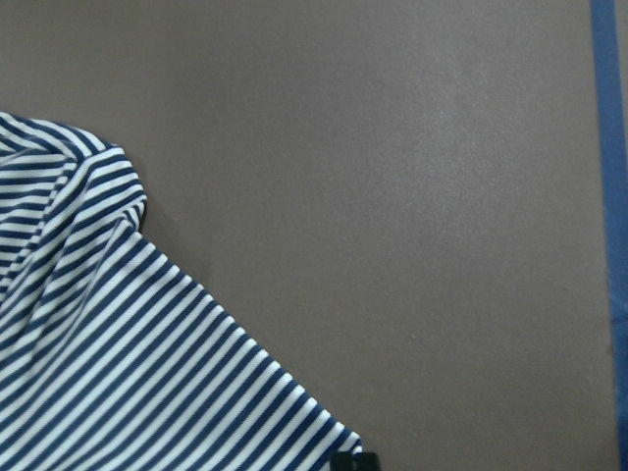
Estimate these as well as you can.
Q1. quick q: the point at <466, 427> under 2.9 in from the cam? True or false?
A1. false

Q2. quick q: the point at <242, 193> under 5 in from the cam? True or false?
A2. false

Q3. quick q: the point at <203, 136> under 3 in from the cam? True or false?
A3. false

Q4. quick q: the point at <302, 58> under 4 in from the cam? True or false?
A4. false

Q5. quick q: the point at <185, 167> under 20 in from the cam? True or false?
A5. true

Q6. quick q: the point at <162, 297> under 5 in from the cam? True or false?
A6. false

